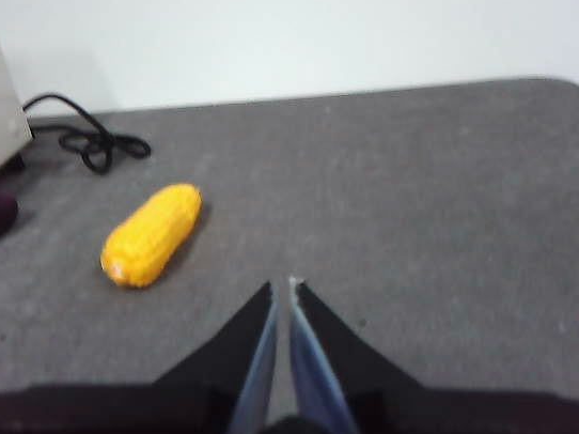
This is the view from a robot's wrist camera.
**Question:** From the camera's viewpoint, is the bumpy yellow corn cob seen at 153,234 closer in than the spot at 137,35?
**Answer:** Yes

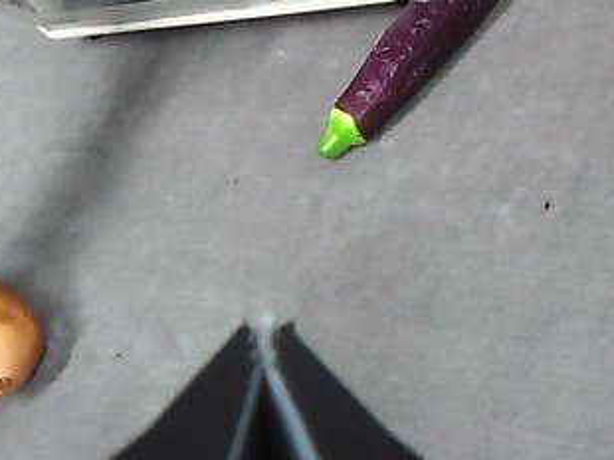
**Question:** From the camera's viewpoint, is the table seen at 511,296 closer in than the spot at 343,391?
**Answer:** No

